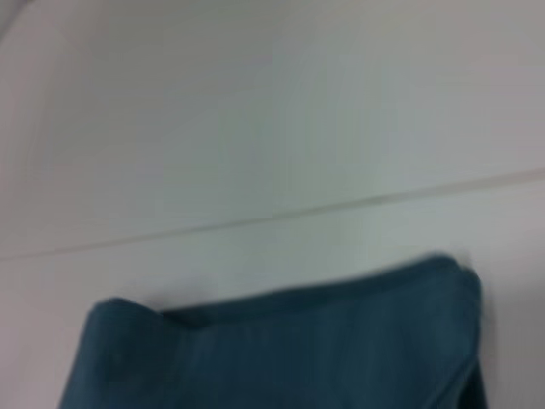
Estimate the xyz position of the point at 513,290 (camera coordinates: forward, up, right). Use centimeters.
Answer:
(26.1, -4.3, 11.8)

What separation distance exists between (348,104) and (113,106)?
301mm

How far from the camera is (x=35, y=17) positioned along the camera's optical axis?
3.005ft

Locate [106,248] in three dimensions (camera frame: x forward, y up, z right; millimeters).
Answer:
(433, -36, -143)

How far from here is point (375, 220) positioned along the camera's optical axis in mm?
325

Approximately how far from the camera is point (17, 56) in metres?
0.837

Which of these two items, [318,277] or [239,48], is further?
[239,48]

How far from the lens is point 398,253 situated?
0.303 m

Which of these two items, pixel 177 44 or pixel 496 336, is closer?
pixel 496 336

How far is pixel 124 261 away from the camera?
0.411m

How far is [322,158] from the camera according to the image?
0.380m

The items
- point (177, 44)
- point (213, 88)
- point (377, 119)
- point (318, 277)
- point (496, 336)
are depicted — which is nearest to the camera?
point (496, 336)

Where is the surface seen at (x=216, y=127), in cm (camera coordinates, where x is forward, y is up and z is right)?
(46.6, 7.1, -5.5)

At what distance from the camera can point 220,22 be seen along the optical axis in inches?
23.06

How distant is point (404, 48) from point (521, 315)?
0.786 feet

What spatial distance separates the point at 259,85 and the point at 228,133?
2.31 inches

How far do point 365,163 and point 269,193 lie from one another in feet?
0.245

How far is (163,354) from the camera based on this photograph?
0.310 m

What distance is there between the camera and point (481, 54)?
1.207ft

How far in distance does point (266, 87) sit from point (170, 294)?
209 millimetres

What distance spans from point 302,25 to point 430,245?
0.950ft

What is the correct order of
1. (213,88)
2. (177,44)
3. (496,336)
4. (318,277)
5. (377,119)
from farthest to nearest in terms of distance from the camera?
1. (177,44)
2. (213,88)
3. (377,119)
4. (318,277)
5. (496,336)
